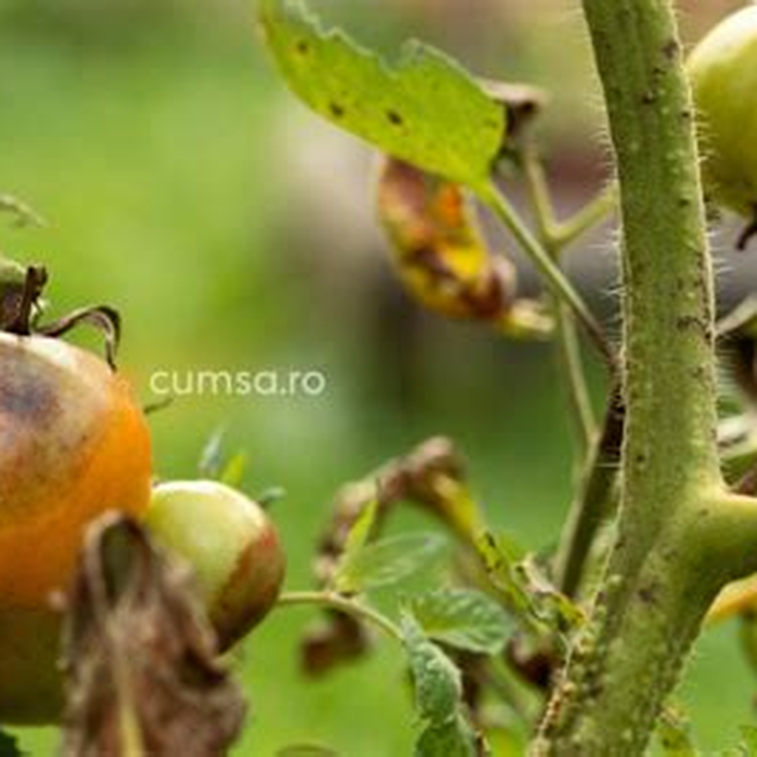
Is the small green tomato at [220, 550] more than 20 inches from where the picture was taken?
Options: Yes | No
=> Yes
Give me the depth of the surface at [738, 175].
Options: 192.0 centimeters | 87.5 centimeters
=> 87.5 centimeters
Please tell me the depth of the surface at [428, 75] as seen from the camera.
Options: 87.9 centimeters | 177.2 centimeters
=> 87.9 centimeters
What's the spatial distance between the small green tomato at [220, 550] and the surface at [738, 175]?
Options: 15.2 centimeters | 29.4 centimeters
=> 15.2 centimeters
